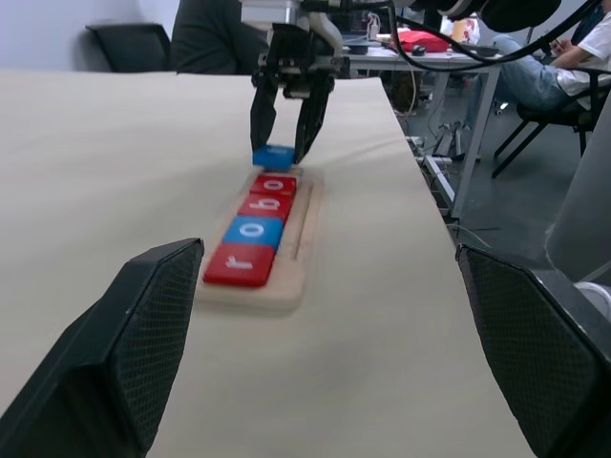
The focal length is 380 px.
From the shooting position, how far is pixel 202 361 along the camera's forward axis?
151 mm

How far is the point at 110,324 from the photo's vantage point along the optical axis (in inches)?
2.41

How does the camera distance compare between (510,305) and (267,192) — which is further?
(267,192)

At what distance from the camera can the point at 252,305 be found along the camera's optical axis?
17.9cm

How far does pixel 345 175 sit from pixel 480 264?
234mm

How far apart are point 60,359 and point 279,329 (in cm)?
12.1

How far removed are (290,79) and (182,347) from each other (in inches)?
10.24

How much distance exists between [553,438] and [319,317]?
12.0 centimetres

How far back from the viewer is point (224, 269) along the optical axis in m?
0.179

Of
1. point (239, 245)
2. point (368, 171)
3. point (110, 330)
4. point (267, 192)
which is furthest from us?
point (368, 171)

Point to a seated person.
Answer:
(562, 57)

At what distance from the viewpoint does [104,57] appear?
3.278 ft

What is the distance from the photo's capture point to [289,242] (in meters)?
0.207

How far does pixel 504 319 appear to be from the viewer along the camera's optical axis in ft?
0.257

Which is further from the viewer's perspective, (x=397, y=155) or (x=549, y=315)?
(x=397, y=155)

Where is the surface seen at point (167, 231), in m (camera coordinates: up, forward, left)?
(0.000, 0.240, 0.087)

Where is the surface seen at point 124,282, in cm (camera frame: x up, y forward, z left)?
(-1.0, 7.0, 3.4)

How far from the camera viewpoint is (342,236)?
0.241m
